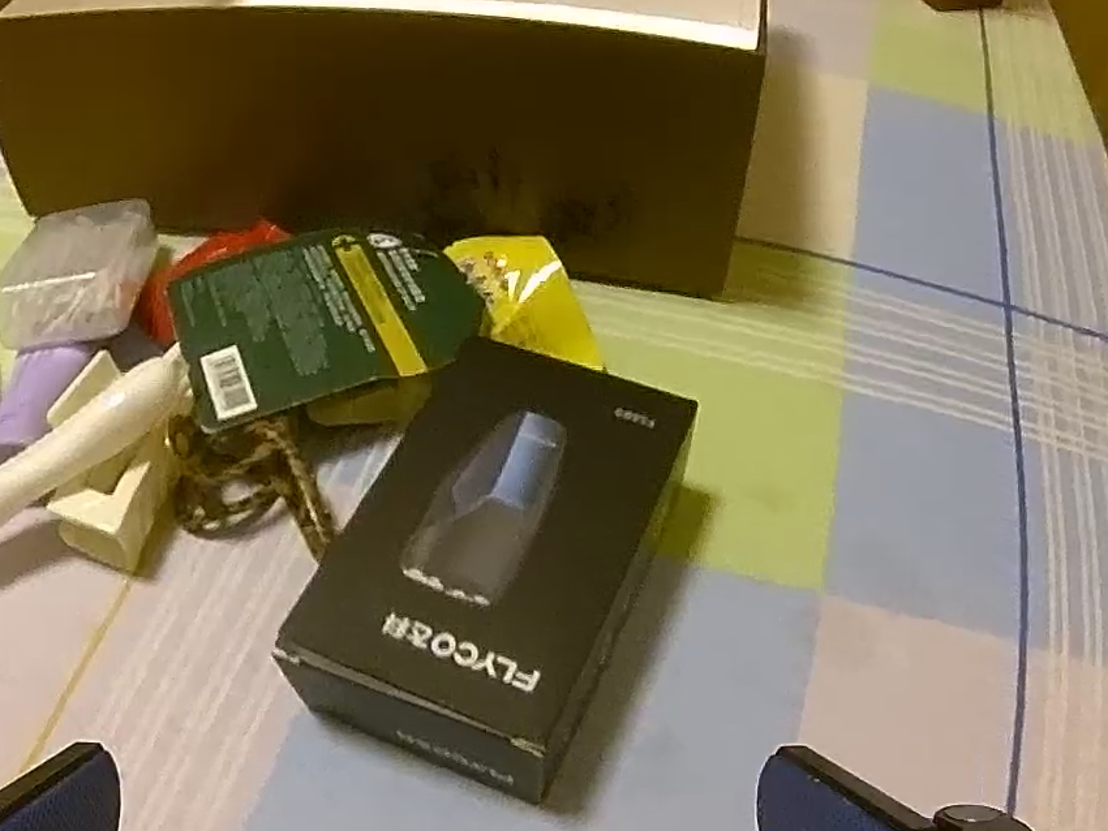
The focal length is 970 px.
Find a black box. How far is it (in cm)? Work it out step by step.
Location: (459, 620)
Edges: (365, 495), (626, 609)
Apparent size = sqrt((626 - 365)^2 + (609 - 495)^2) = 285 px
Real size ≈ 8.1 cm
Distance = focal length * real size / apparent size = 970 * 8.1 / 285 = 27.6 cm
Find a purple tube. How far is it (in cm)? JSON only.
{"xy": [39, 374], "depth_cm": 34.6}
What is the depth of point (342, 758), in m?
0.28
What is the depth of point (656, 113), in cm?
31.9
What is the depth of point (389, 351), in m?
0.34
